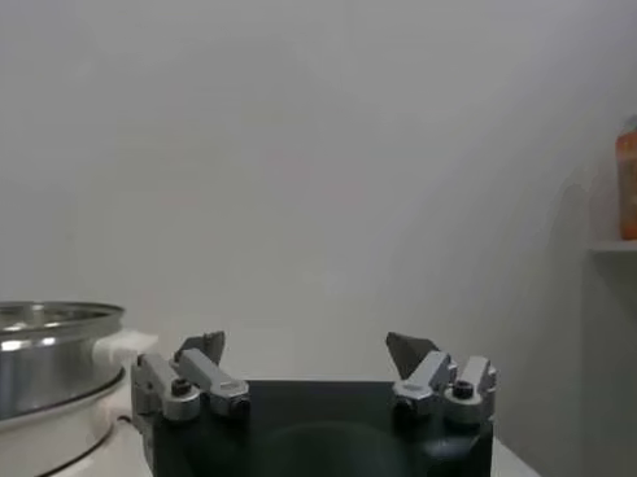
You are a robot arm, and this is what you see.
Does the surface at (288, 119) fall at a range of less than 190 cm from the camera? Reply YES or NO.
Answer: YES
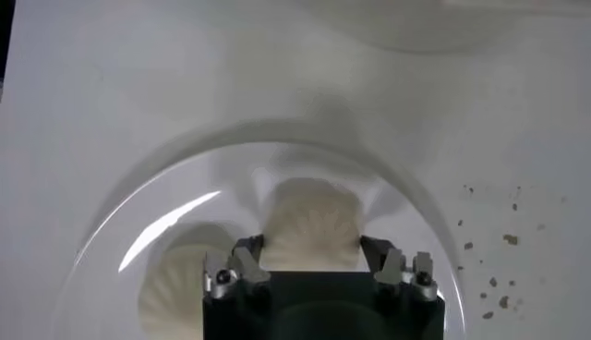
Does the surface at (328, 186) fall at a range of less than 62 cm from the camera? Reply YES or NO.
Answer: YES
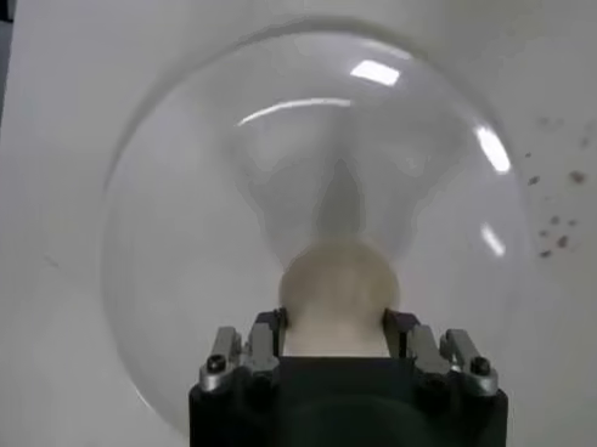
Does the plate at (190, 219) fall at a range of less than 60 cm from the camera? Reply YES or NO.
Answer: YES
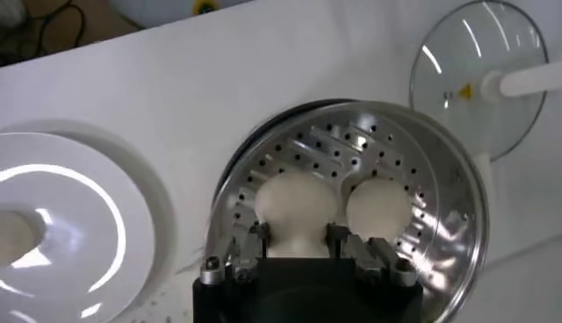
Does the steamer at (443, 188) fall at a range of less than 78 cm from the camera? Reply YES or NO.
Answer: YES
